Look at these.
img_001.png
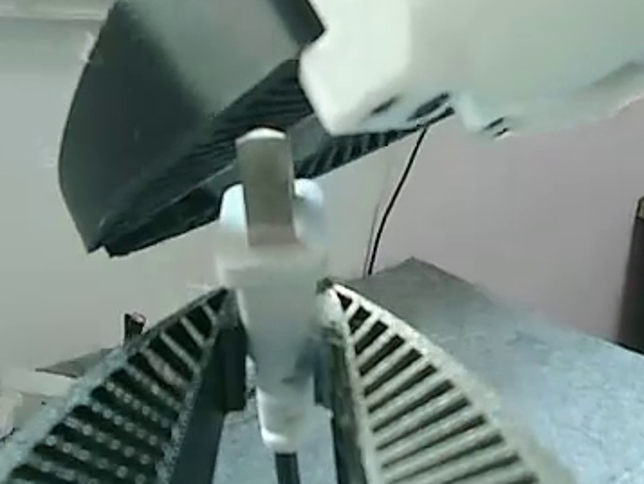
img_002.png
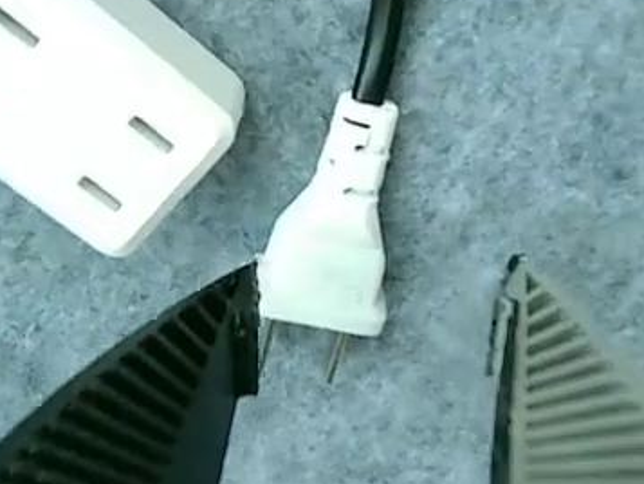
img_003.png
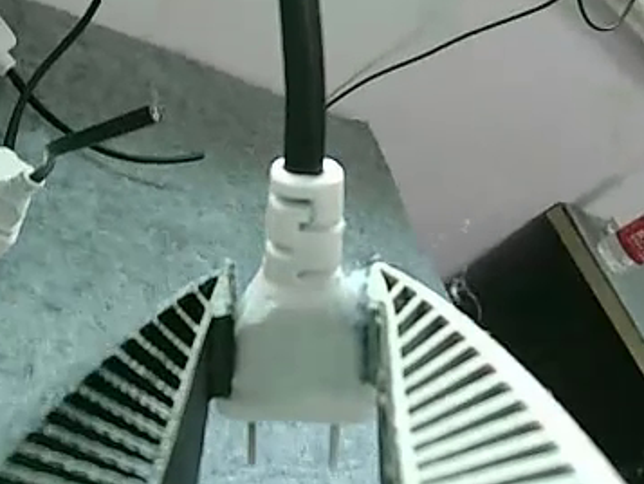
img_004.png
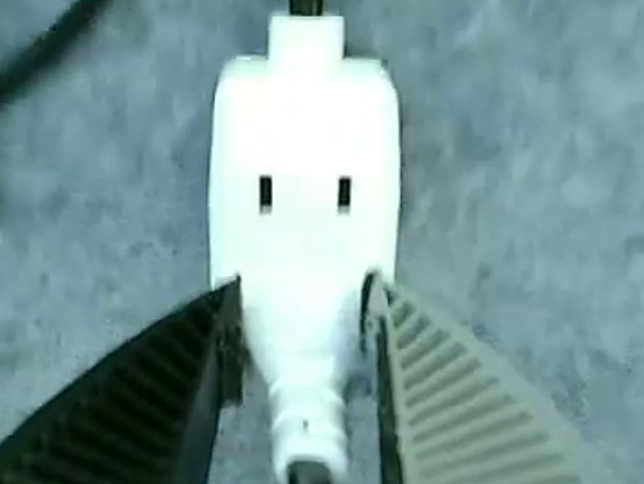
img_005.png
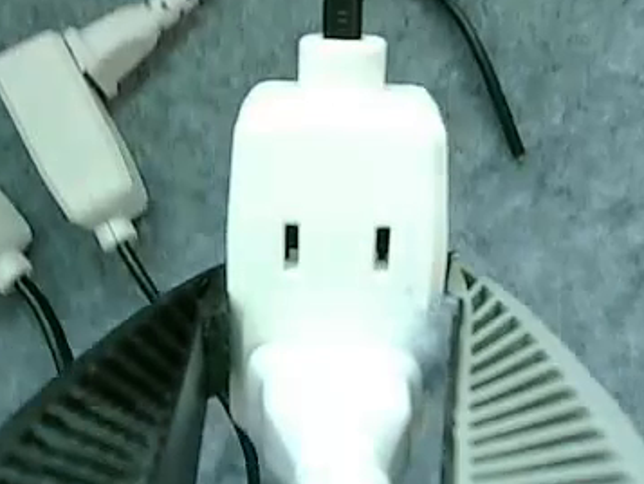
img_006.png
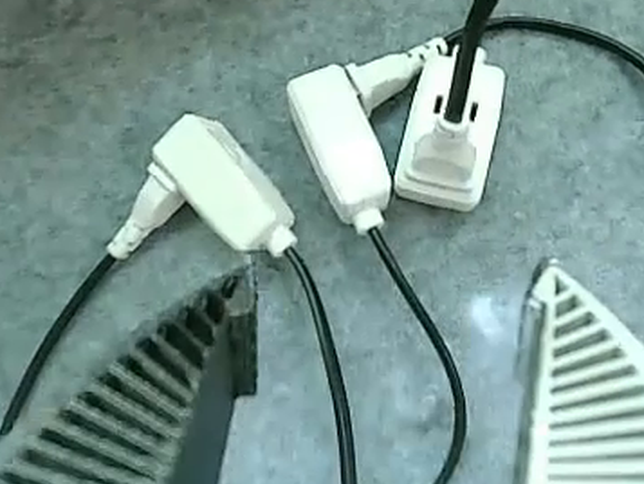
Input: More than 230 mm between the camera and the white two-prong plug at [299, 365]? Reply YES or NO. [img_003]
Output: NO
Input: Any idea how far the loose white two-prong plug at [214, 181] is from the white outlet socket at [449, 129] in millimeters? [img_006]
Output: Close to 82 mm.
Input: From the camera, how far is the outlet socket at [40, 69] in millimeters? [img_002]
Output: That's 105 mm.
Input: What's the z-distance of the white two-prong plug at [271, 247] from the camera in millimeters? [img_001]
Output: 115 mm from the camera.
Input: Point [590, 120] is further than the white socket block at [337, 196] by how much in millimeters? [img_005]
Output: 103 mm.
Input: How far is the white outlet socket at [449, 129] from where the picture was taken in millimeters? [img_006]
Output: 254 mm or so.
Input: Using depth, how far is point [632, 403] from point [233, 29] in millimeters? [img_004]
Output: It's about 102 mm.
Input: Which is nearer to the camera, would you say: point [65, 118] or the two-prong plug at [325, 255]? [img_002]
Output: Looks like point [65, 118].
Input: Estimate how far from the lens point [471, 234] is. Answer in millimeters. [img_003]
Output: It's about 1020 mm away.
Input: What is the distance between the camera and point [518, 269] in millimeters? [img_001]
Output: I'd estimate 887 mm.
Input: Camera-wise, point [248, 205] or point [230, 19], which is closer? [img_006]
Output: Point [248, 205] sits closer.
